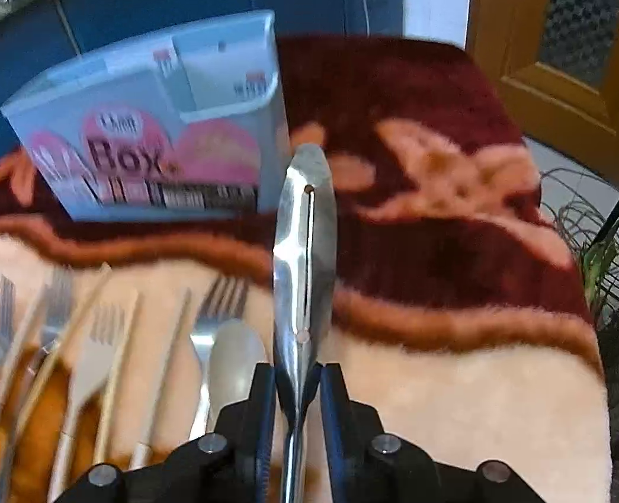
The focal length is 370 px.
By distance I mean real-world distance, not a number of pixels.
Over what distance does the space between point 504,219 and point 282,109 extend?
15.8 centimetres

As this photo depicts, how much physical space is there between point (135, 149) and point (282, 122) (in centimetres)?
9.2

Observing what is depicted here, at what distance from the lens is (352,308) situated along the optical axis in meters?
0.18

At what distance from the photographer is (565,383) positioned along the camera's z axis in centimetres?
14.1

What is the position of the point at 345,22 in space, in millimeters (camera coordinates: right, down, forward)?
(132, -803, 1088)

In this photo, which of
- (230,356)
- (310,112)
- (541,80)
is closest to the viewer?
(230,356)

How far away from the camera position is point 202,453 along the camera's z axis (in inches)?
2.77

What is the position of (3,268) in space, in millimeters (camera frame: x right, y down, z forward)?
(-254, 7, 223)

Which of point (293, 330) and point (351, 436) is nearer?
point (351, 436)

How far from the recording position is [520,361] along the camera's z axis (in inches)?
5.97

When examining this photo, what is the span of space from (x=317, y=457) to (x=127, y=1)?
0.87 metres

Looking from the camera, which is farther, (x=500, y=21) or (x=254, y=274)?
(x=500, y=21)

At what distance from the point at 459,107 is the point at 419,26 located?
133.5 cm

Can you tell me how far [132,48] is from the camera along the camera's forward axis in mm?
197

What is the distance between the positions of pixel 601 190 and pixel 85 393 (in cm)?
154.2

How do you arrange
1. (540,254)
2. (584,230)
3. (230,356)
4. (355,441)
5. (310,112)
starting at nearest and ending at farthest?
(355,441), (230,356), (540,254), (310,112), (584,230)

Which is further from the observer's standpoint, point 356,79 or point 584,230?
point 584,230

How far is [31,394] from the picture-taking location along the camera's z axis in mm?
158

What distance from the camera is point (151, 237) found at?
0.22 metres

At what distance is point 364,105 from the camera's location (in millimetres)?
295

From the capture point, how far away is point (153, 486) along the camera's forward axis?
0.06 metres

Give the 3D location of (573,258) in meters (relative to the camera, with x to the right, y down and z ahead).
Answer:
(0.166, 0.000, 0.185)

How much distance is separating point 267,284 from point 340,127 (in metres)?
0.15
